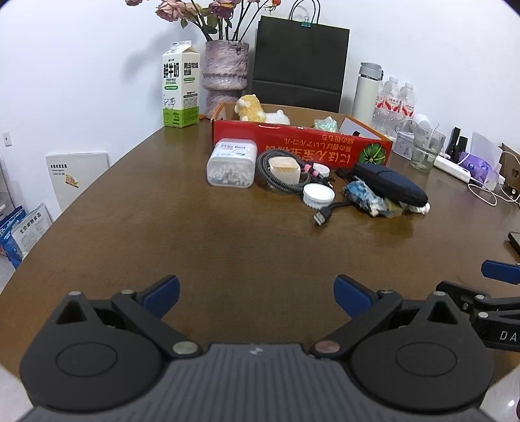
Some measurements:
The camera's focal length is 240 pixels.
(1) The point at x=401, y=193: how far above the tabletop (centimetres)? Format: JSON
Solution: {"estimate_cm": 3.8}
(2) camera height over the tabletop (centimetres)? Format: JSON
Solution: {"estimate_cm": 15.7}
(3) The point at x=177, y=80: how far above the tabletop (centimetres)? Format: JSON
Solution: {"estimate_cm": 12.7}
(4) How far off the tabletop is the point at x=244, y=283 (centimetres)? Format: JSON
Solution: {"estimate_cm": 0.0}
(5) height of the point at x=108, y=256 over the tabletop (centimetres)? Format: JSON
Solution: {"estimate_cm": 0.0}
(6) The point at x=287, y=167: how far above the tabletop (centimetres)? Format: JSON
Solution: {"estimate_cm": 3.2}
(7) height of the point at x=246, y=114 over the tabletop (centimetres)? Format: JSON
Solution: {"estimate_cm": 5.4}
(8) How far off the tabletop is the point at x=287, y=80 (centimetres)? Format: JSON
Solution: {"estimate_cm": 13.4}
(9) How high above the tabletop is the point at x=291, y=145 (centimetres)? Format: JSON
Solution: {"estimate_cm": 3.9}
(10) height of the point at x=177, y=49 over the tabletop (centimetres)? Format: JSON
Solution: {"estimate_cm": 20.8}
